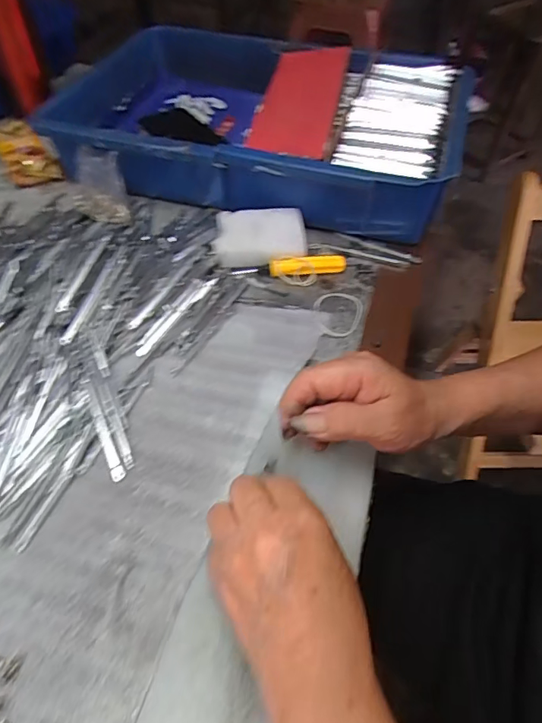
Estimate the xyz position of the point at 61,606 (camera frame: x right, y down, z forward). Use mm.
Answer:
(-121, 142, 277)

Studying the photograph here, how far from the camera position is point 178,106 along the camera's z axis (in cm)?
61.9

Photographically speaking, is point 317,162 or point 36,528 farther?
point 317,162

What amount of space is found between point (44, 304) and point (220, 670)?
29.0 cm

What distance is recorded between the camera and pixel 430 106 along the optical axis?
49.0 cm

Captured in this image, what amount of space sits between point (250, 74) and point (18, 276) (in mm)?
389

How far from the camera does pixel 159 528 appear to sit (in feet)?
0.997

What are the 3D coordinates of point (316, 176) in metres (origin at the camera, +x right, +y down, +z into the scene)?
(0.040, -0.162, 0.419)

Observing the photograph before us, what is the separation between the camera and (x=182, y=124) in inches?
23.78

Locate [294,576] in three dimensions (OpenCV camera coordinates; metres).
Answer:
(0.011, 0.100, 0.222)

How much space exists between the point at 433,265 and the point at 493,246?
314mm

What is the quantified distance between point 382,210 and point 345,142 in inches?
3.02

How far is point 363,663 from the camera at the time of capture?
0.210 metres

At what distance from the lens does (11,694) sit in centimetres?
25.0

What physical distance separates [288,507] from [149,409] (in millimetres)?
155

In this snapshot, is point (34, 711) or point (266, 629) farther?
point (34, 711)

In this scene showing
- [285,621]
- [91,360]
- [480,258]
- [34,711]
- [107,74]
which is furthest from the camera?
[480,258]

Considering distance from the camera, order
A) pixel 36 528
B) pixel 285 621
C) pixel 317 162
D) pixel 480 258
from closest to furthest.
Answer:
pixel 285 621
pixel 36 528
pixel 317 162
pixel 480 258

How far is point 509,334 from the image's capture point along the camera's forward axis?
0.823m

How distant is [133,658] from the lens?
26.0 cm

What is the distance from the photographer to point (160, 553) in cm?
29.5

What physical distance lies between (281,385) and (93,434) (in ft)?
0.455

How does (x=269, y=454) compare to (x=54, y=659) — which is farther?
(x=269, y=454)
